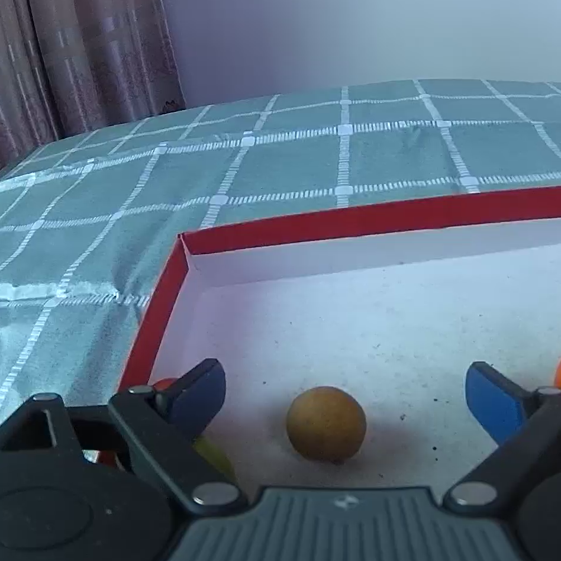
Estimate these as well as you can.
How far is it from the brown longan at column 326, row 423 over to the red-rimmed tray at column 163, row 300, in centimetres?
9.8 centimeters
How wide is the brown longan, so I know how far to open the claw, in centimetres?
2.7 centimeters
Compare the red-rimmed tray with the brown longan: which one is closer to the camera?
the brown longan
